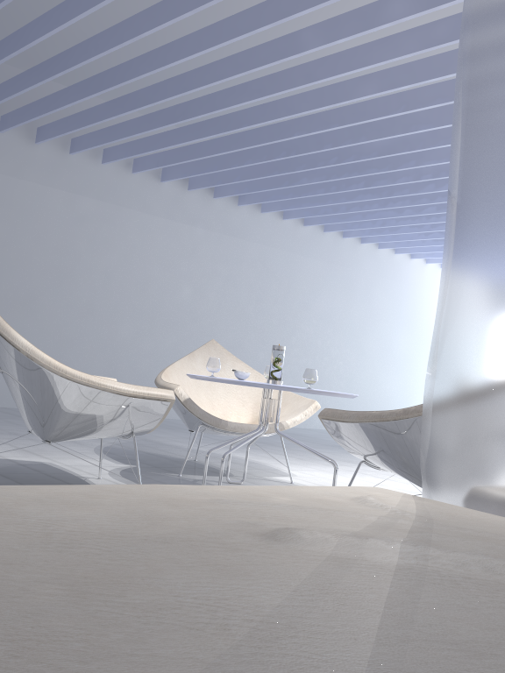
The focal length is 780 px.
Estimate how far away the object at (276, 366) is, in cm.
367.7
